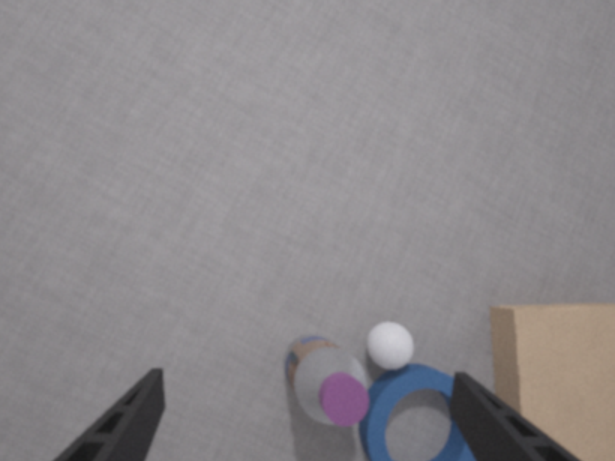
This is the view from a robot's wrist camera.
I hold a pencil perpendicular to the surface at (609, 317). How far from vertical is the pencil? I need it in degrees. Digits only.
0
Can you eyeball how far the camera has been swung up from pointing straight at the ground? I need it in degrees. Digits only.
14
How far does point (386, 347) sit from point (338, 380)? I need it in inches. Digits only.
3.6
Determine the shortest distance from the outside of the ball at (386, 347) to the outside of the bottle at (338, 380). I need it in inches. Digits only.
1.0
